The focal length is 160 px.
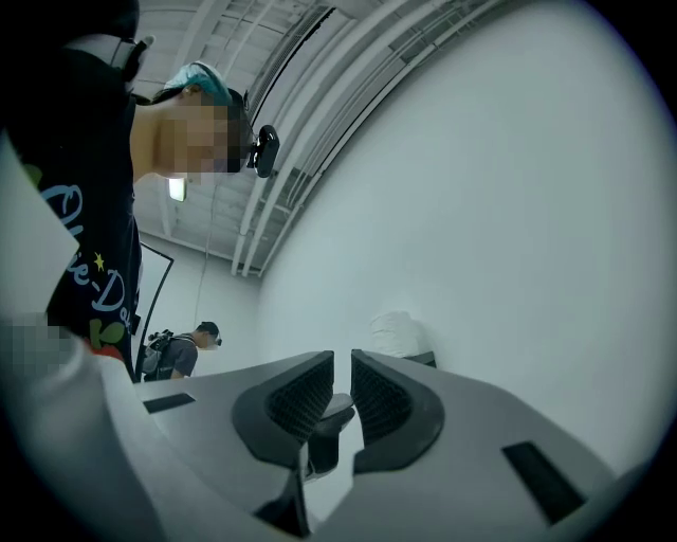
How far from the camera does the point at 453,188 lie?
37.6 centimetres

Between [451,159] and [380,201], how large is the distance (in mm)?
312

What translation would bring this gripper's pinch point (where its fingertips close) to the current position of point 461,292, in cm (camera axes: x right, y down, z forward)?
(27.9, -0.1, 19.8)

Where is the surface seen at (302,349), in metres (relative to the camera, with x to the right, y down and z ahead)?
(-0.201, 0.431, 0.793)

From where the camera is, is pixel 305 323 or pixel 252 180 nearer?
pixel 305 323

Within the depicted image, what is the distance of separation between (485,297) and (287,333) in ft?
3.512

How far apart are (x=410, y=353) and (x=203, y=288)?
2.606 meters

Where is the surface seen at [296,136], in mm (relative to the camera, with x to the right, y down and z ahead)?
(-356, -1110, 1080)

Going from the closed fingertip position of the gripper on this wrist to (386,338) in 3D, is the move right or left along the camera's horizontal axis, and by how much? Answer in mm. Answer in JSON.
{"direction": "right", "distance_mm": 107}

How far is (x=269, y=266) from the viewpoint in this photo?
2271 millimetres

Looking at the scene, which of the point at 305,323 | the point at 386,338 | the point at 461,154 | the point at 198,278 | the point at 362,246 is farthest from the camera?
the point at 198,278

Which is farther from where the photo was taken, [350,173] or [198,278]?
[198,278]

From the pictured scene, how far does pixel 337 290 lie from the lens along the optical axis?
69.1cm

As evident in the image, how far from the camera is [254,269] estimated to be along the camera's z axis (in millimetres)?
2460

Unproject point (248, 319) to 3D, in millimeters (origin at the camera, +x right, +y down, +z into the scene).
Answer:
(-1286, 699, 2017)

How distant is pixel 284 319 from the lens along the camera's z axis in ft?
3.744

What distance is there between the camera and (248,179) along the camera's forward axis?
156.1cm

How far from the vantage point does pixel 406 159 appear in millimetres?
563

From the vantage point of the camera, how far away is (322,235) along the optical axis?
39.82 inches

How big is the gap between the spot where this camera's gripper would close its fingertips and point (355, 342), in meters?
0.461

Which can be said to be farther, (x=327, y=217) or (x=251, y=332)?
(x=251, y=332)

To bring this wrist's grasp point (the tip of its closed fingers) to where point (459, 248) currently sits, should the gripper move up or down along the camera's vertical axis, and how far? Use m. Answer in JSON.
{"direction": "up", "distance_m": 0.104}

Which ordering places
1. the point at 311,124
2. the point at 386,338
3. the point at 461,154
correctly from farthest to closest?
the point at 311,124
the point at 461,154
the point at 386,338

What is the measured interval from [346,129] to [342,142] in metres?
0.158

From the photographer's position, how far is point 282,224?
2086 mm

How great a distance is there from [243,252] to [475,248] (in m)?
2.579

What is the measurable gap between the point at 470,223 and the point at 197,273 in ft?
9.526
